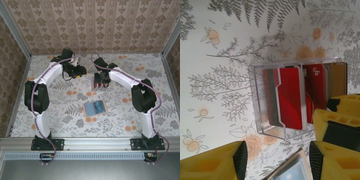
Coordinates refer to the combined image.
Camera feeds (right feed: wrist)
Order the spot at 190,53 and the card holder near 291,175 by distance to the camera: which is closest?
the spot at 190,53
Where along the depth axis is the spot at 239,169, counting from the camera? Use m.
0.078 m
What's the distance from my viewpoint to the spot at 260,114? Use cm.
23.4 cm
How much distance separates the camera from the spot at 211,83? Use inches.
7.5 in
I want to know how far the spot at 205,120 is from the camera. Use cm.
19.2 cm
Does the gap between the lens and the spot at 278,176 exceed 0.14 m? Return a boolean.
true
